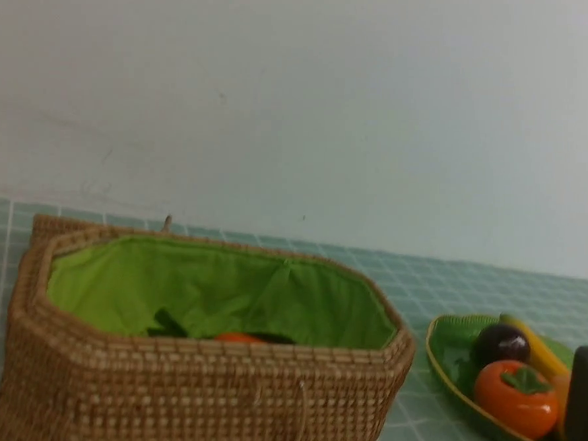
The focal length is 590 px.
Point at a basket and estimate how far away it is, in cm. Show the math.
Position in the image: (204, 403)
Endpoints: (6, 340), (396, 392)
Apparent span = sqrt((396 - 6)^2 + (392 - 340)^2) = 393 px
Actual span: about 24.6 cm
Depth = focal length * actual span / apparent span = 590 * 24.6 / 393 = 36.9 cm
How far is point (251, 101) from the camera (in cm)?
74.1
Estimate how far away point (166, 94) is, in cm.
69.4
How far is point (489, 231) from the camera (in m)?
1.05
